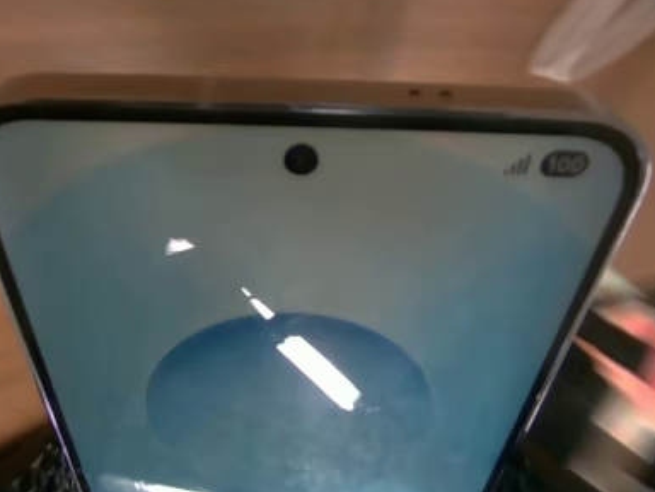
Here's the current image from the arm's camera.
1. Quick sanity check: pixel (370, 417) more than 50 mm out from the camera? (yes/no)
yes
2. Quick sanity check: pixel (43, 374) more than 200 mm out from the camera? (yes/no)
no
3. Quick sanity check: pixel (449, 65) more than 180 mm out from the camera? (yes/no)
yes
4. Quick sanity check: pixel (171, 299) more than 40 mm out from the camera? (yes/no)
yes
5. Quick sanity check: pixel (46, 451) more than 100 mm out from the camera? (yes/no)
no
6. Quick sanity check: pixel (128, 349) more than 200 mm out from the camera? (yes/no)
no
